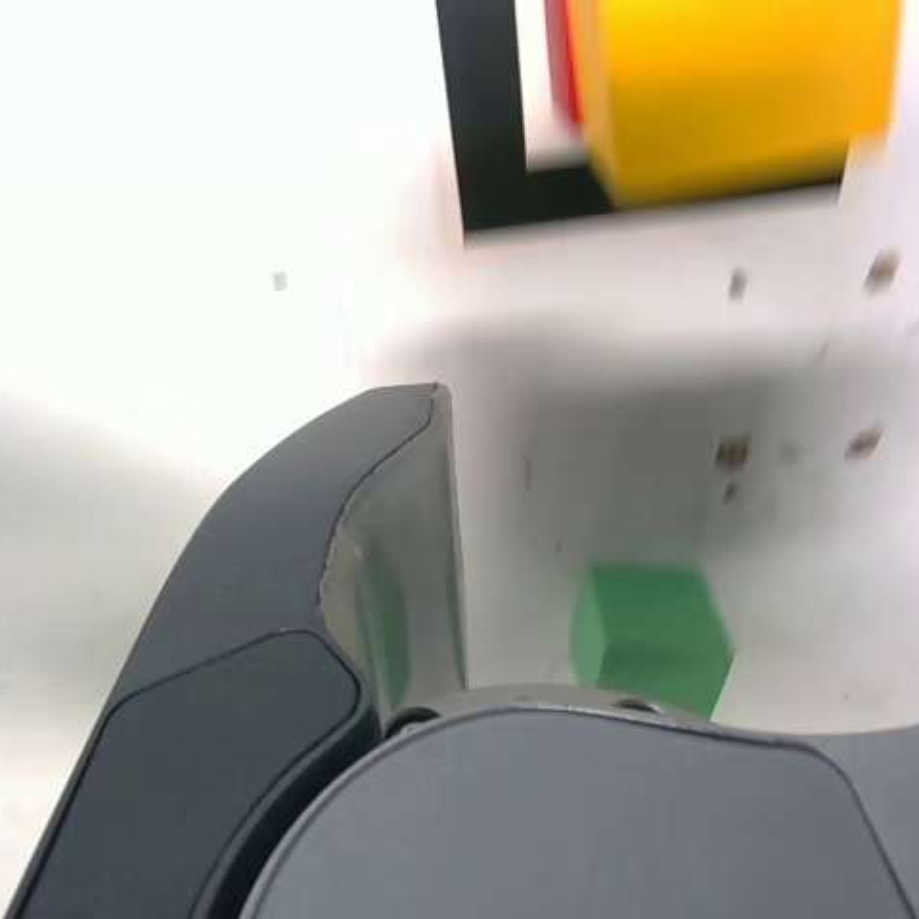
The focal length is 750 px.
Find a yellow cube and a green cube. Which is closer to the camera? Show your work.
Yellow cube: pixel (734, 87), depth ≈ 10.6 cm
Green cube: pixel (655, 638), depth ≈ 23.2 cm
Compare the depths: 10.6 < 23.2
Answer: yellow cube
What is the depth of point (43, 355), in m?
0.222
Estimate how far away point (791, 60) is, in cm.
10.4
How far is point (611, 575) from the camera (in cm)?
25.8
